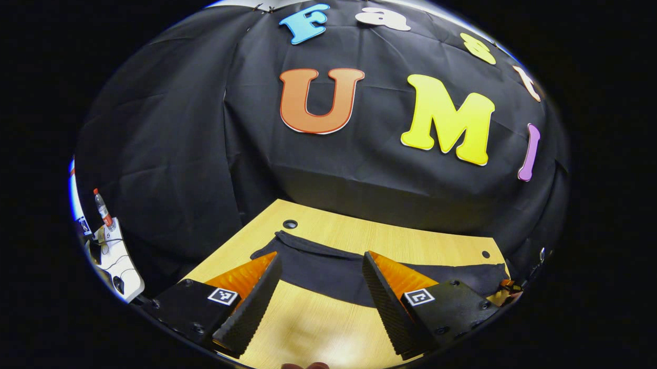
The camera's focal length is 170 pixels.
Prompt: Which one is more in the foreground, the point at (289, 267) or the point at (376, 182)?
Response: point at (289, 267)

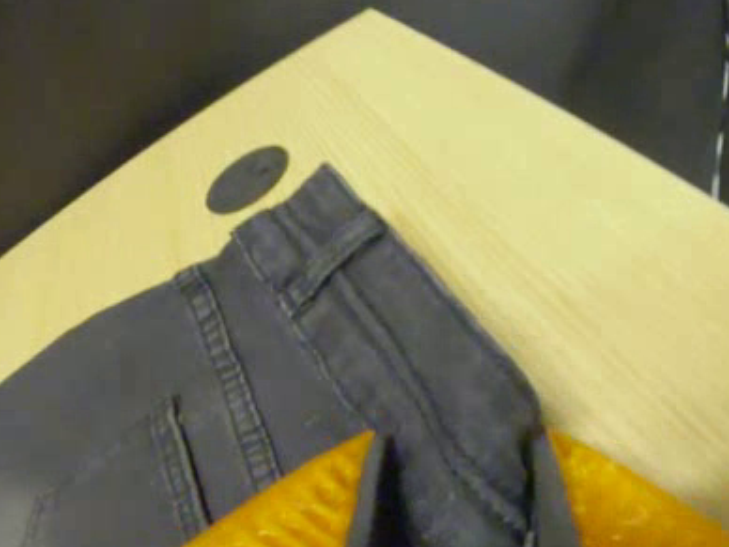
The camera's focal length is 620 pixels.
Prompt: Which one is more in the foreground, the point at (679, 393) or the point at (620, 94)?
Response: point at (679, 393)

